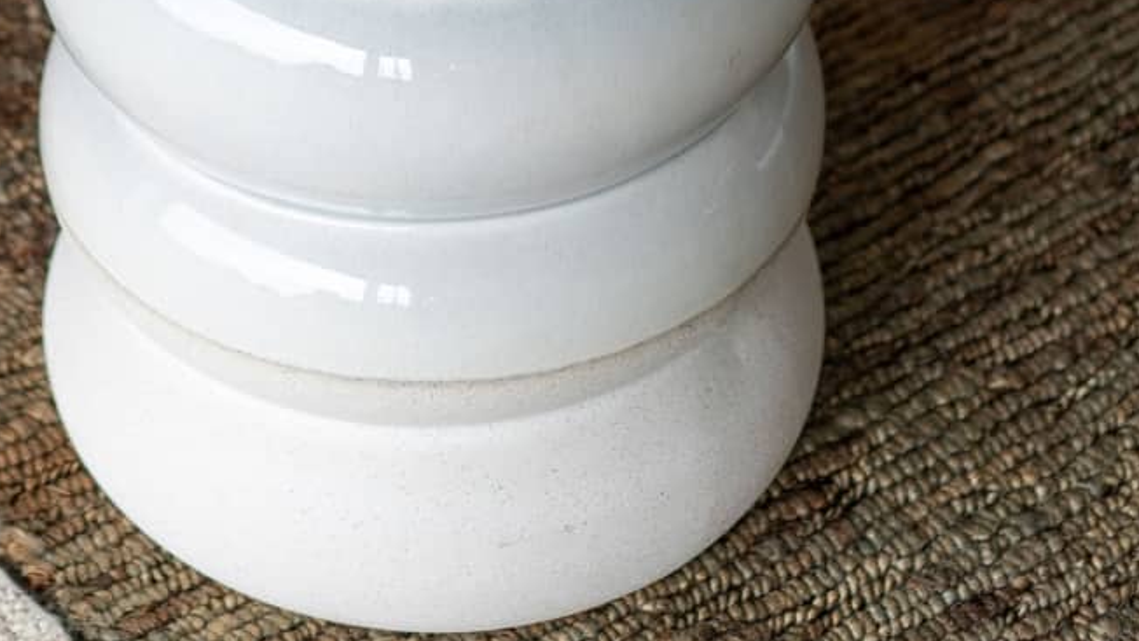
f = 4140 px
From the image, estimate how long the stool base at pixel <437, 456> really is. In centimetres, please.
It measures roughly 30.0cm.
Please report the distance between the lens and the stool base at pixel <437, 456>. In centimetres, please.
I'd estimate 173.7cm.
